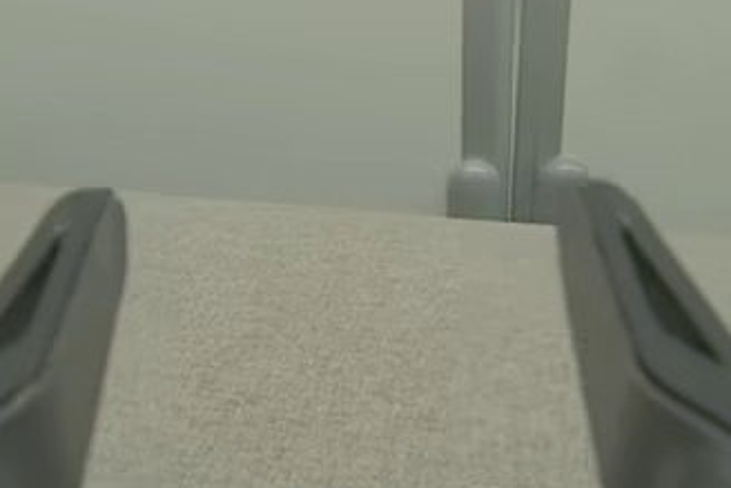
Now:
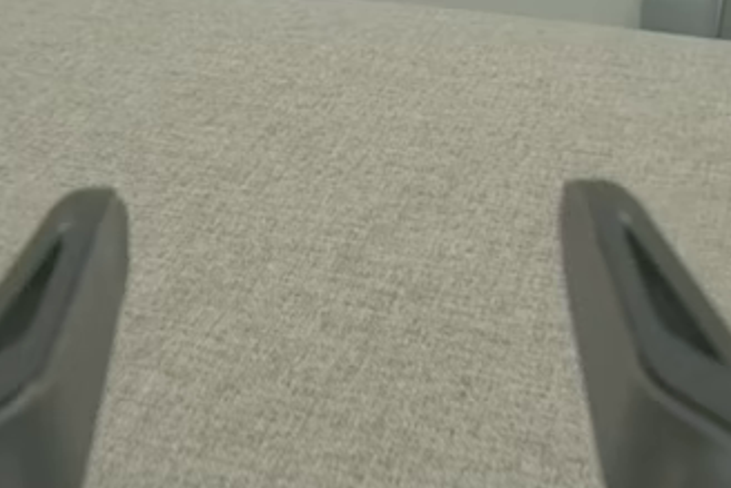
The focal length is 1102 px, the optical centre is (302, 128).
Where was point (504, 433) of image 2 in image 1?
[312, 476]
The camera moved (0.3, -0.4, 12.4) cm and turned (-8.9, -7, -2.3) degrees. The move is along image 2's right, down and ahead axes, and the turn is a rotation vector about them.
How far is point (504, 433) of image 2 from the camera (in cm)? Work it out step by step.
Same point in image 1: (312, 476)
Lens distortion: small
Corrected for the turn = (312, 476) rotated by (8.9, 7, 2.3) degrees = (435, 300)
Disparity in y = 300 − 433 = -133 px
Pixels from centre = 300 − 128 = 172 px
Depth = (focal length × move down − pixels from centre × move ahead) ÷ disparity = (1102 × (-0.4) − 172 × 12.4) ÷ (-133) = (-440.8 − 2132.8) ÷ (-133) = -2573.6 ÷ (-133) = 19.4 cm
